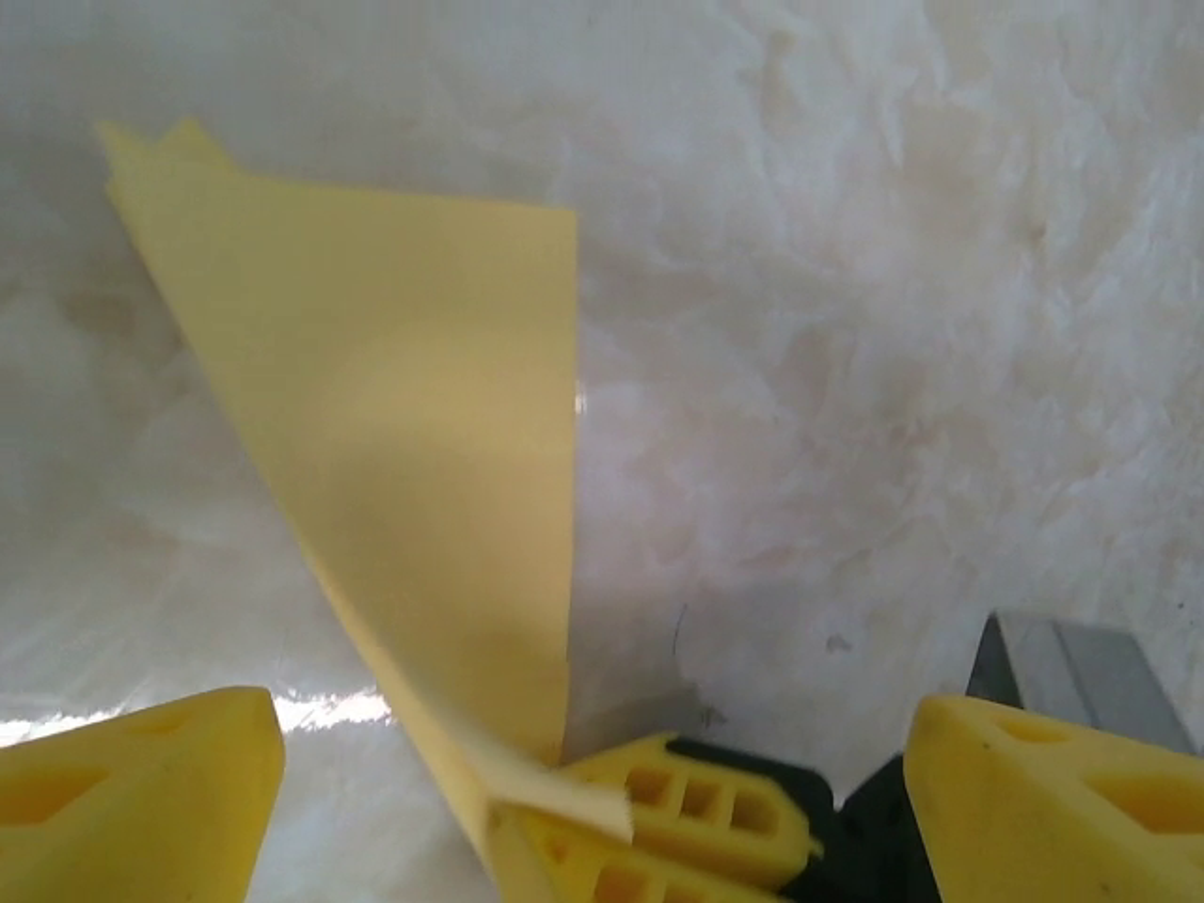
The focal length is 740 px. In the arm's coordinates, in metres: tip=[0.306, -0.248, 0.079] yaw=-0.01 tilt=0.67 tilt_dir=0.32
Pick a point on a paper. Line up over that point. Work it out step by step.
Paper: pixel (414, 433)
Going straight down, the gripper lands at: (396, 565)
Gap right in the picture ≈ 0.006 m
Gap up in the picture ≈ 0.026 m
Picture right, in the arm's axes = (cos(yaw), sin(yaw)) = (cos(-0.01), sin(-0.01)) = (1.000, -0.010)
Picture up, in the arm's axes = (-sin(yaw), cos(yaw)) = (0.010, 1.000)
Move = gap right × picture right + gap up × picture up = 0.006 × (1.000, -0.010) + 0.026 × (0.010, 1.000) = (0.006, 0.026) m
Goal = tip + move = (0.306, -0.248) + (0.006, 0.026) = (0.312, -0.222) m
Length of the move = √(0.006² + 0.026²) = 0.027 m
Lined up to begin with (within 0.02 m)? 0.027 ≥ 0.02, so no
